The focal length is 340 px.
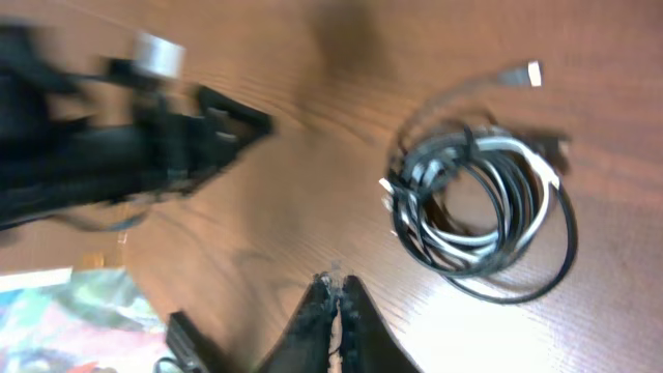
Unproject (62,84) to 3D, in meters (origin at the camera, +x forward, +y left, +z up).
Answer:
(0.211, 0.168, 0.064)

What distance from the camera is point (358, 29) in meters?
0.38

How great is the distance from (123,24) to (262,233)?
65.4 cm

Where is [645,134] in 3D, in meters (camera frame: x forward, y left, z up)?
(0.213, -0.203, 0.033)

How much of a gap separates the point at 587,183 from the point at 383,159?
0.17m

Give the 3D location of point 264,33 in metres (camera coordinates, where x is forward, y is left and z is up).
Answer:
(0.496, 0.094, 0.224)

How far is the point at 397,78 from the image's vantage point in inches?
13.35

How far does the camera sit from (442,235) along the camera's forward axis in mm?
279

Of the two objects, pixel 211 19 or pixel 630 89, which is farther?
pixel 211 19

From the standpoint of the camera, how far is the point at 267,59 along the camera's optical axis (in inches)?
19.16

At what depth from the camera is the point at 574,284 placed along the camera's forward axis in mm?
234

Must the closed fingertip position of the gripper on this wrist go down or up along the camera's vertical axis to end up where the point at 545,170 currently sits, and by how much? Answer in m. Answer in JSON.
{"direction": "up", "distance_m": 0.045}

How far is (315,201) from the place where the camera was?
40.8cm

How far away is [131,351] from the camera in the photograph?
0.95 metres

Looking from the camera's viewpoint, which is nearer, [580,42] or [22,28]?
[22,28]

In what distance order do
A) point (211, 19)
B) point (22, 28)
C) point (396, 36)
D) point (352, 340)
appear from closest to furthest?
point (352, 340), point (22, 28), point (396, 36), point (211, 19)

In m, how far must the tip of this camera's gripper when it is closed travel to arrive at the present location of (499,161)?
0.21

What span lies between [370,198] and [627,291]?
21.2cm

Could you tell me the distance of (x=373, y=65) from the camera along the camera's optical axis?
1.181 feet

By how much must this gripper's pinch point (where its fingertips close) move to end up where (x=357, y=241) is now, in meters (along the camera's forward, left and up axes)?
(0.268, -0.032, -0.026)

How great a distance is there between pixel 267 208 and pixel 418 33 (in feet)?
0.94

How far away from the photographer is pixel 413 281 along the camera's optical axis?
317 mm

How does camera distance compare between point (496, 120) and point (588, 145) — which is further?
point (496, 120)

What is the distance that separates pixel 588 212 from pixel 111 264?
1001mm

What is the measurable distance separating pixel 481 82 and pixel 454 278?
0.541ft

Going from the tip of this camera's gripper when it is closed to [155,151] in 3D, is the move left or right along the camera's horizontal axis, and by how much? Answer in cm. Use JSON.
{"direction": "left", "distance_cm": 12.9}

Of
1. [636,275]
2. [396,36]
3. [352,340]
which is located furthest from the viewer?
[396,36]
